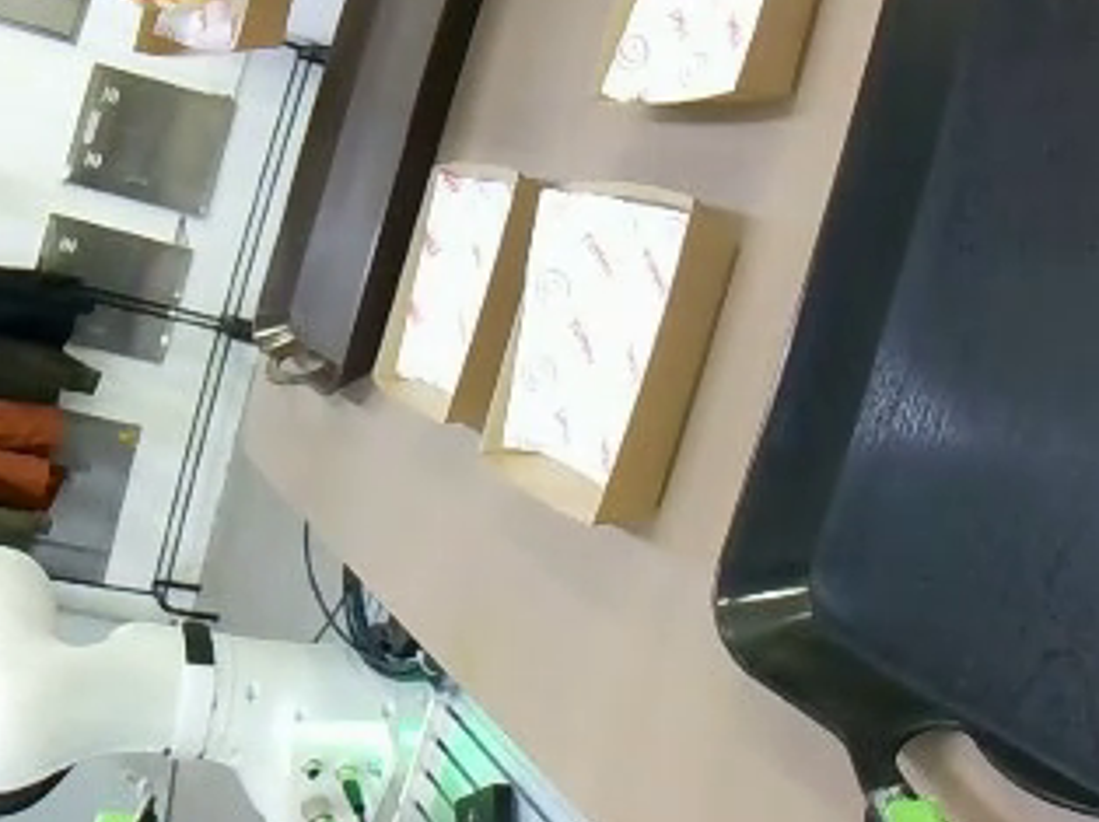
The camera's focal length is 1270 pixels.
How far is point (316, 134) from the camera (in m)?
1.10
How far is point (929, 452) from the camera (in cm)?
39.3
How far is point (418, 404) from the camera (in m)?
0.76
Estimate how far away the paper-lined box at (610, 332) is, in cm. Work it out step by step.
Physical size ≈ 15.2 cm
Opposite edges: (565, 512), (646, 190)
Size in the image = √((646 − 565)² + (512 − 190)²) = 332 px
Depth = focal length × physical size ÷ size in the image = 1270 × 15.2 ÷ 332 = 58.1 cm
